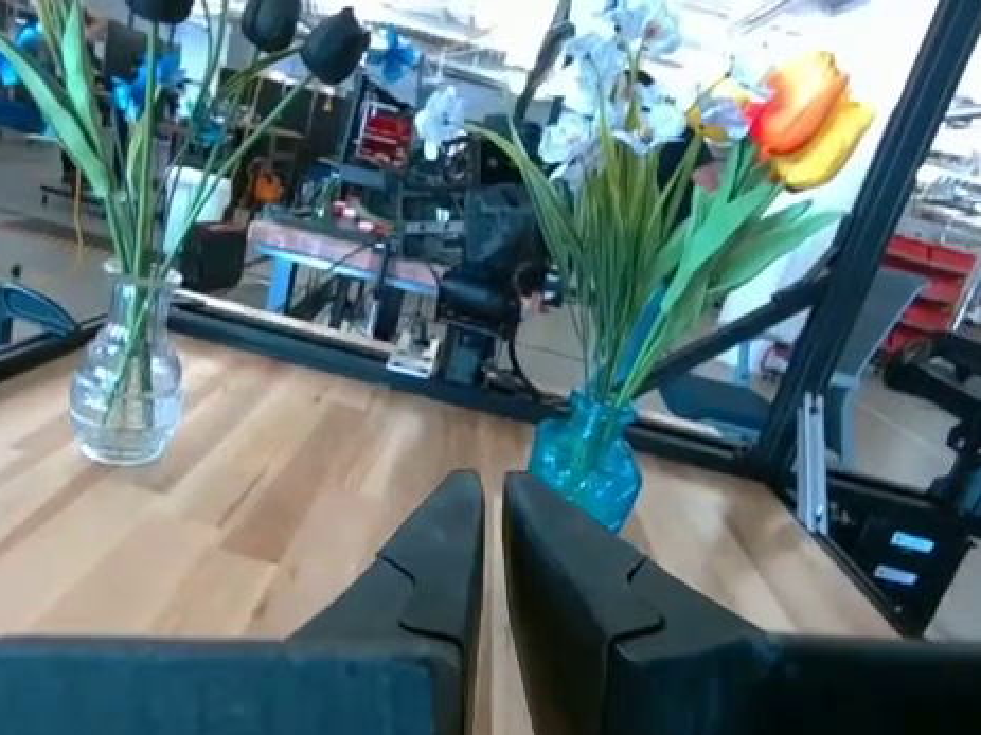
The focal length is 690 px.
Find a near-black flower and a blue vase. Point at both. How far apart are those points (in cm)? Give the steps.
Near-black flower: at (337, 41), depth ≈ 45.2 cm
Blue vase: at (583, 462), depth ≈ 44.3 cm
Difference in the image plane ≈ 32.0 cm
Depth difference = 45.2 - 44.3 = 0.9 cm
Straight-line distance = √(difference in the image plane² + depth difference²) = √(32.0² + 0.9²) = 32.0 cm
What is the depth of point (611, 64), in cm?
33.2
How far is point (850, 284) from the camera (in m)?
0.698
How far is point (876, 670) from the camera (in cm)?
3.5
